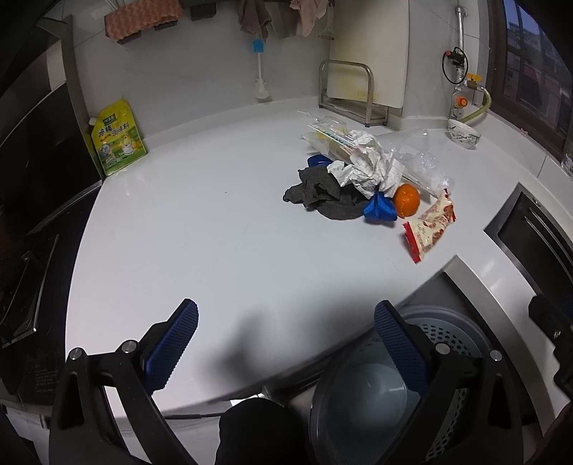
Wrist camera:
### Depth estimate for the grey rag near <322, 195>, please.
Approximately 259 mm.

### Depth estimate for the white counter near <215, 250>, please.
Approximately 229 mm.

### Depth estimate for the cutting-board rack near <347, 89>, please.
Approximately 482 mm.

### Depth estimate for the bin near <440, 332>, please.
Approximately 245 mm.

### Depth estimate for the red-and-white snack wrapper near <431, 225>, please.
Approximately 209 mm.

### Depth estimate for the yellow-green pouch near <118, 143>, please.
Approximately 393 mm.

